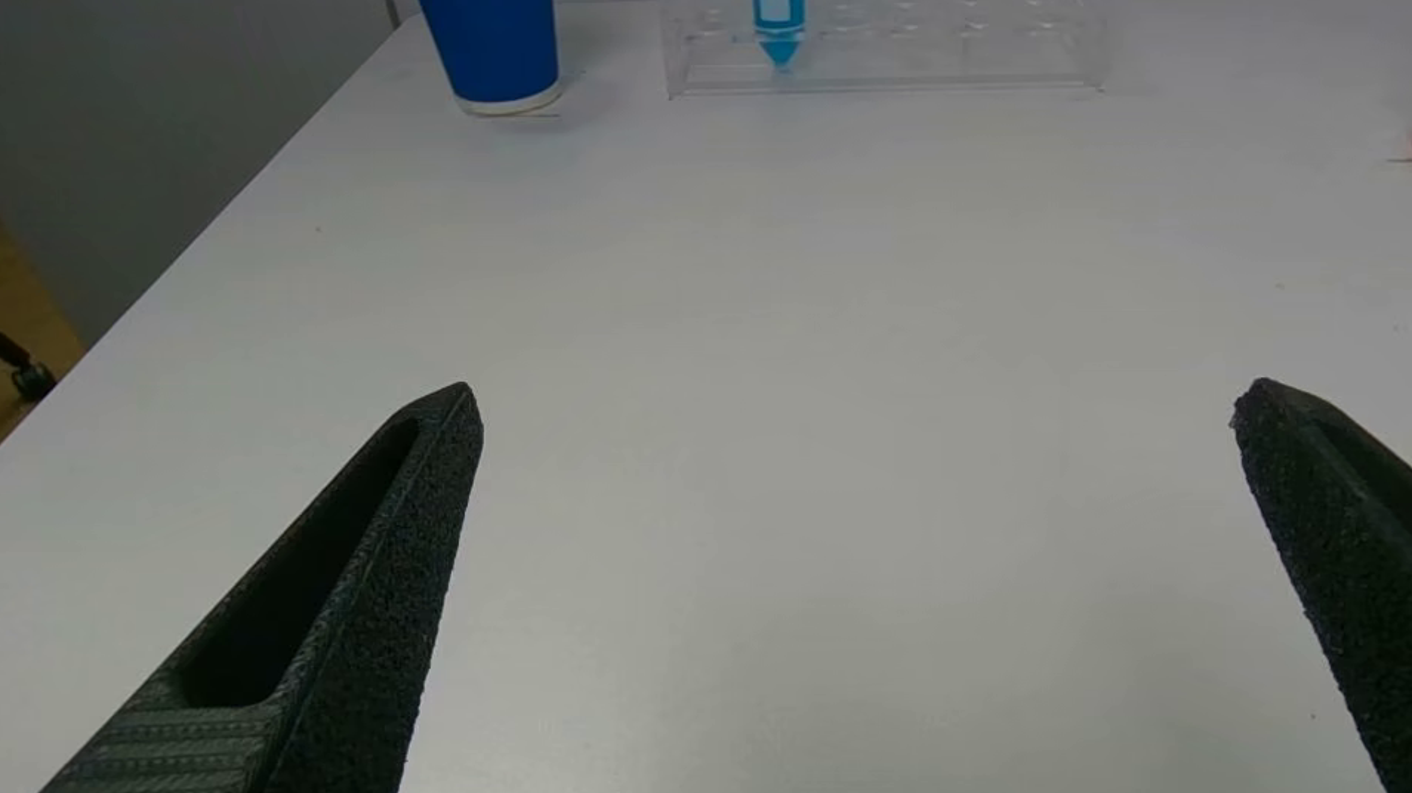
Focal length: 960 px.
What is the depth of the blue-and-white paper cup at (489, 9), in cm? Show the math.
Physical span ≈ 6.6 cm
Endpoints: (425, 15), (552, 5)
Span in pixels = √((552 − 425)² + (15 − 5)²) = 127 px
Distance from the camera = focal length × physical span ÷ span in pixels = 960 × 6.6 ÷ 127 = 49.9 cm
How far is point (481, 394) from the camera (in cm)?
34.6
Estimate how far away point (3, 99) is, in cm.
80.2
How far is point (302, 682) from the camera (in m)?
0.08
